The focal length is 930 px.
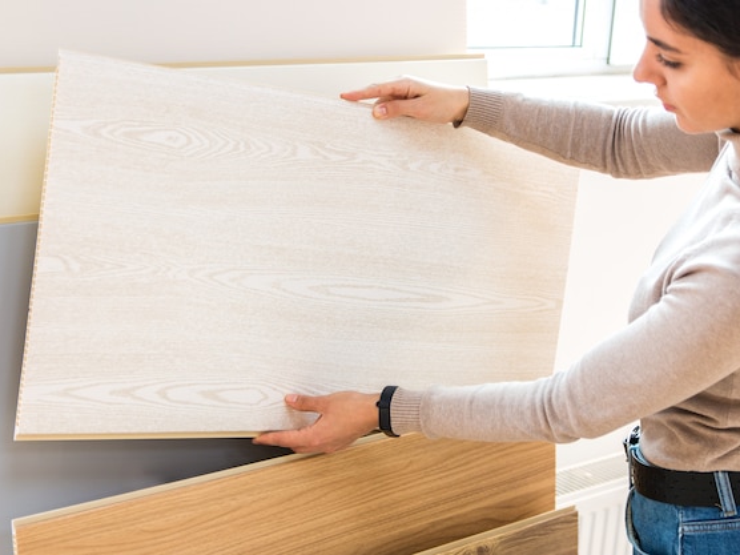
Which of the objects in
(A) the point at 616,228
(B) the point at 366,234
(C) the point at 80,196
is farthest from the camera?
(A) the point at 616,228

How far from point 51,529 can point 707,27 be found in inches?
39.3

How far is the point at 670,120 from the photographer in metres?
1.45

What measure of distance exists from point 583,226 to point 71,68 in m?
1.31

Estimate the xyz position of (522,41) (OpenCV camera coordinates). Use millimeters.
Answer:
(406, -628, 2483)

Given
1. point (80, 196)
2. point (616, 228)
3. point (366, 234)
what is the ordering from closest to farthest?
point (80, 196) < point (366, 234) < point (616, 228)

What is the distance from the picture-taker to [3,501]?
126 centimetres

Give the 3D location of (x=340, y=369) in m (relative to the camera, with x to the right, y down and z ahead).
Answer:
(-0.05, 0.14, 1.41)

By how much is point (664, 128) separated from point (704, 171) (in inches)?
4.0

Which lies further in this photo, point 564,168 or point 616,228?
point 616,228

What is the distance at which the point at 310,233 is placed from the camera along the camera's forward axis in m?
1.35

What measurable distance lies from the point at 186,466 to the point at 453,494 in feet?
1.48

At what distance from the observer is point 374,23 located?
1632 millimetres

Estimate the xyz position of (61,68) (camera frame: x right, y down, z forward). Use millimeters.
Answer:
(-384, -260, 1159)

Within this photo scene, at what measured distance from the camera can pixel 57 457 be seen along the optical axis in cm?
130

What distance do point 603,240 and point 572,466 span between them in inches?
22.0

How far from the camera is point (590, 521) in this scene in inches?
86.2

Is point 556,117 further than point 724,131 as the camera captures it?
Yes

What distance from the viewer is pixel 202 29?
1.48 m

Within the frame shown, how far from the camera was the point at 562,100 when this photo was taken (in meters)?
1.51

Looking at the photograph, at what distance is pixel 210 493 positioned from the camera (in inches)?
51.4

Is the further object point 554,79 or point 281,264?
point 554,79

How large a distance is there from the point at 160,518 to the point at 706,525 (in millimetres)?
750
